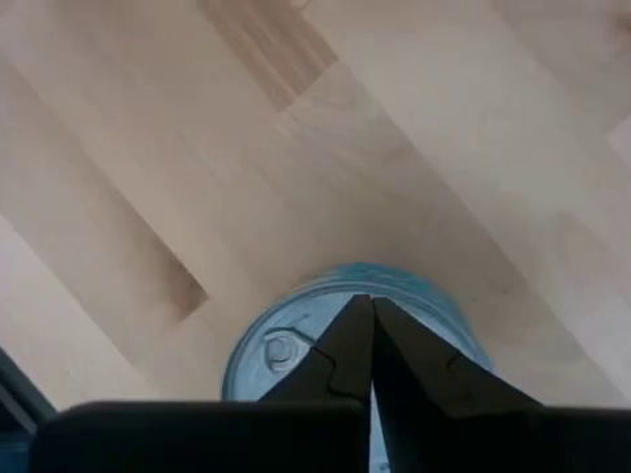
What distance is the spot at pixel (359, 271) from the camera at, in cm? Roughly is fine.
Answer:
15 cm from the camera.
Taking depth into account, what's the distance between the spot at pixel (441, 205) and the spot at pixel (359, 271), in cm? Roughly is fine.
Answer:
4 cm or so.
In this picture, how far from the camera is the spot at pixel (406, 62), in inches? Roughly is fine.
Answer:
Maybe 5 in.
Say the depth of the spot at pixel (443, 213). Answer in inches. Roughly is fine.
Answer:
The depth is 6 in.
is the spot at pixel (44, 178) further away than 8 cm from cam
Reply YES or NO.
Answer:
YES
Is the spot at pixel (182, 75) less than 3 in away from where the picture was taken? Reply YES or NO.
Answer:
NO
